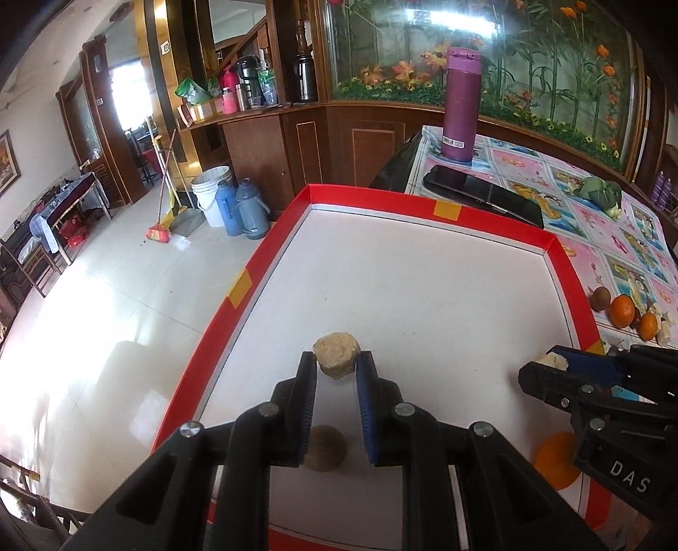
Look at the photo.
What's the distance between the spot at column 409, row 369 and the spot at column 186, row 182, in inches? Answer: 82.8in
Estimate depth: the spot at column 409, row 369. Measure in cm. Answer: 13.9cm
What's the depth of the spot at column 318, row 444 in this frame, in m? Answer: 0.112m
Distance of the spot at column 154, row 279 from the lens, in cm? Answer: 139.3cm
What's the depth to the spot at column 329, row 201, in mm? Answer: 239mm
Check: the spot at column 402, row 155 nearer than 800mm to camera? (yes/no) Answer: yes
